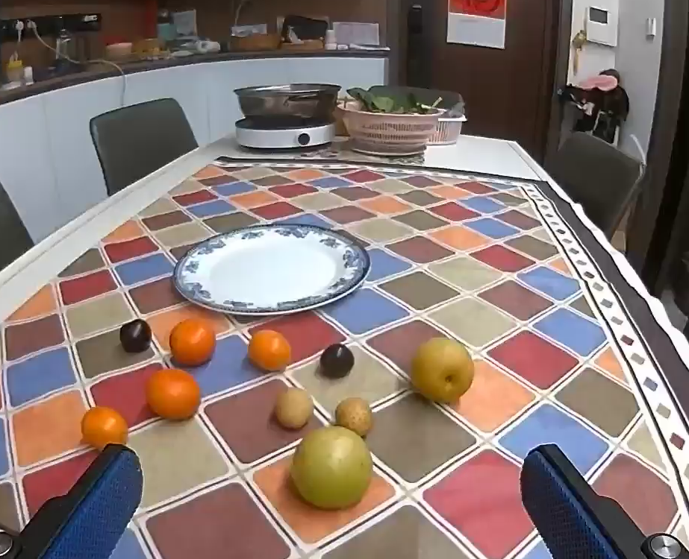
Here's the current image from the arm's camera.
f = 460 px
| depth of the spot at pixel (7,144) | 0.96 m |
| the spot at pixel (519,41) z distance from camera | 2.22 m |
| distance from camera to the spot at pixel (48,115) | 1.10 m |
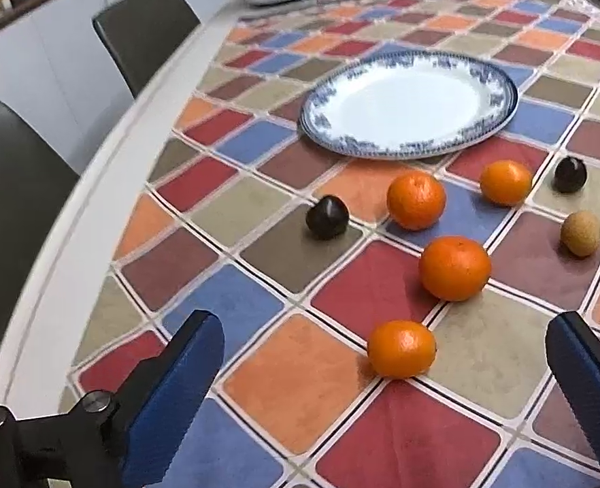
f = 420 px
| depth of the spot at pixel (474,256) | 0.21 m |
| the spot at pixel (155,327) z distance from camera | 0.28 m |
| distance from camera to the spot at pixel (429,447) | 0.18 m |
